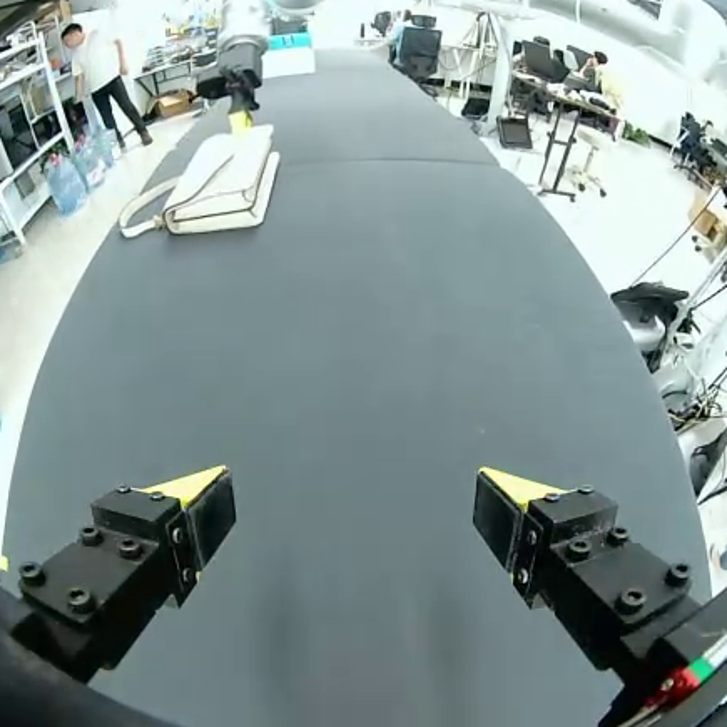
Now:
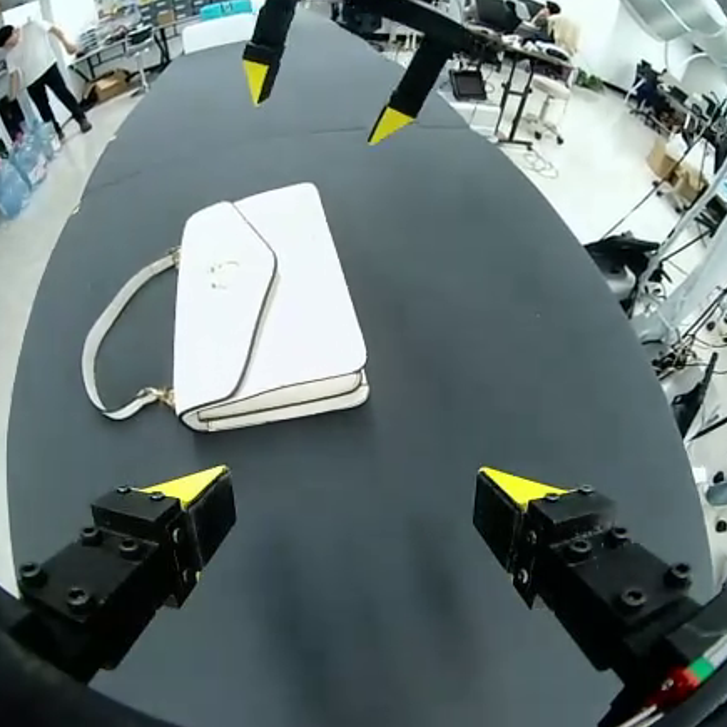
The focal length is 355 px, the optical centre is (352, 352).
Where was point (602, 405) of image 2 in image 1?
[603, 416]
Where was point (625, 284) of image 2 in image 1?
[654, 334]
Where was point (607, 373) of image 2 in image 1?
[610, 388]
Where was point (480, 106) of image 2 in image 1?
[525, 154]
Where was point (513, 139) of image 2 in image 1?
[557, 190]
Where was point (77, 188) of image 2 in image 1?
[132, 195]
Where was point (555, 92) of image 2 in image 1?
[600, 144]
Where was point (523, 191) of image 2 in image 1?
[545, 222]
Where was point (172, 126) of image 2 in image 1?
hidden
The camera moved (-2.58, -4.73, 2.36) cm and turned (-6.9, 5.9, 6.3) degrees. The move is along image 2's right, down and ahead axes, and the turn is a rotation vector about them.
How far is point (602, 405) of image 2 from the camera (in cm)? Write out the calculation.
In image 1: (603, 416)
Lens distortion: too large to triangulate
Depth by eye ≈ 26.9 cm
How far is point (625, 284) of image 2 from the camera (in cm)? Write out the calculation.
In image 1: (654, 334)
Lens distortion: too large to triangulate
Depth by eye ≈ 92.7 cm
